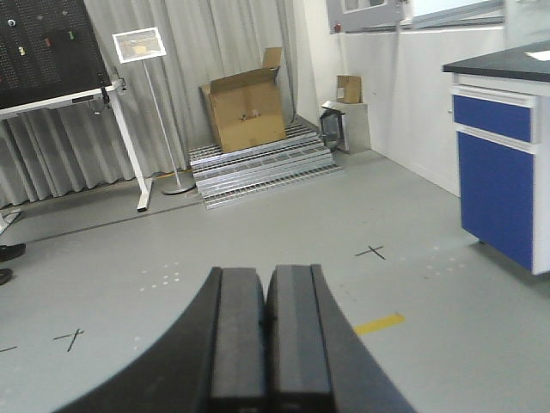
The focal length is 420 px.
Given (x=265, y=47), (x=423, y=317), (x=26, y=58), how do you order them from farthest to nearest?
(x=265, y=47) → (x=26, y=58) → (x=423, y=317)

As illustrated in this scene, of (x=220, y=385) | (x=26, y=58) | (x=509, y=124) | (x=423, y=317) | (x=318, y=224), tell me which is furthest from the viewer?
(x=26, y=58)

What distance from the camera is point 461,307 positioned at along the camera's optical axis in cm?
146.0

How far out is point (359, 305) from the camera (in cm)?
156.6

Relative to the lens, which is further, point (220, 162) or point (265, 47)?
point (265, 47)

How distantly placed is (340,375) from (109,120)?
3.529m

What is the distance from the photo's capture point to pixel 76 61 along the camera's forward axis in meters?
2.561

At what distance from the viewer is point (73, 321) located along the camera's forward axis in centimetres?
180.9

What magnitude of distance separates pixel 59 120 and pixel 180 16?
3.978ft

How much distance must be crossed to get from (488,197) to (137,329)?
1412 millimetres

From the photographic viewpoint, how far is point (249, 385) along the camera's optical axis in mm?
79

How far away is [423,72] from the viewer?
2.267 m

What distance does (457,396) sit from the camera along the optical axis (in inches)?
45.06

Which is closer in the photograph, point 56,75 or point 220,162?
point 56,75

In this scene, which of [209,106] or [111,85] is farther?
[209,106]

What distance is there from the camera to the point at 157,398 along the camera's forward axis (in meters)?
0.070

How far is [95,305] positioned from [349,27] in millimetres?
1917

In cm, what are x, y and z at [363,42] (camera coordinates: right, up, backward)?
(66.4, 99.2, -292.5)

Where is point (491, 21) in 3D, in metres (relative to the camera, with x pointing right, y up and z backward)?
(0.887, 0.653, -1.683)

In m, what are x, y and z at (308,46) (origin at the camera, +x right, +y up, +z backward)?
(0.342, 1.129, -3.405)

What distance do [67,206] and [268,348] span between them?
3511 mm

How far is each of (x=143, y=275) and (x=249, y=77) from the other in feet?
4.827

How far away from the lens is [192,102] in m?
3.507
